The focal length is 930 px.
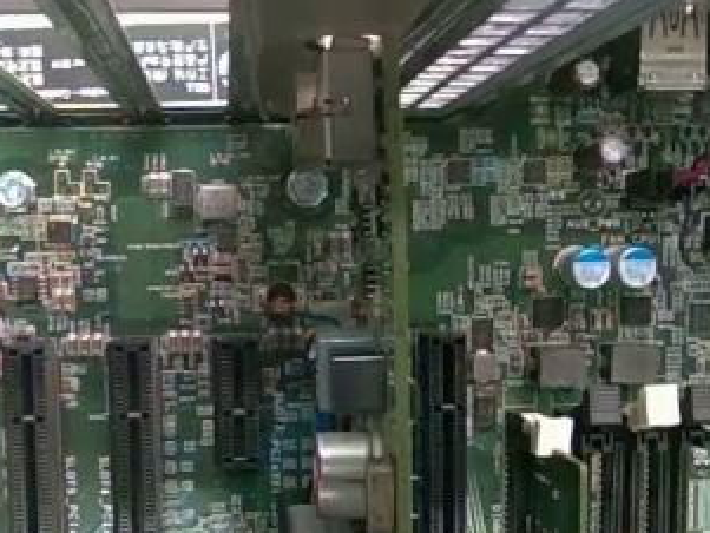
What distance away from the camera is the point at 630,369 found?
194mm

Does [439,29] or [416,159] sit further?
[416,159]

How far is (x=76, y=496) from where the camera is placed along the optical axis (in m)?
0.18

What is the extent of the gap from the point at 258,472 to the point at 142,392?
2.9 centimetres

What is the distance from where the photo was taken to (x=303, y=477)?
189 mm

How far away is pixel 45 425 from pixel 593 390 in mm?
107

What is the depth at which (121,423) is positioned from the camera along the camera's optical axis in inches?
7.16

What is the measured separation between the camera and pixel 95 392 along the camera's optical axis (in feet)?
0.60

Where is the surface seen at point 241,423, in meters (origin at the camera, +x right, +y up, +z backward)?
(-0.023, -0.031, -0.183)

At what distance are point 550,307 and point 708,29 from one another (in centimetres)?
6.1

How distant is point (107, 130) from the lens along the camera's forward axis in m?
0.18

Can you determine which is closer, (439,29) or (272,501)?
(439,29)

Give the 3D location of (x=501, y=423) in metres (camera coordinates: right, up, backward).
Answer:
(0.030, -0.033, -0.194)

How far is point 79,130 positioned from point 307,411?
73mm

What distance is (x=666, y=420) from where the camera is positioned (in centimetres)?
18.0

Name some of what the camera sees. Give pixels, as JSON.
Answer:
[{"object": "gpu", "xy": [392, 442]}]

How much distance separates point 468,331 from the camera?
0.19m
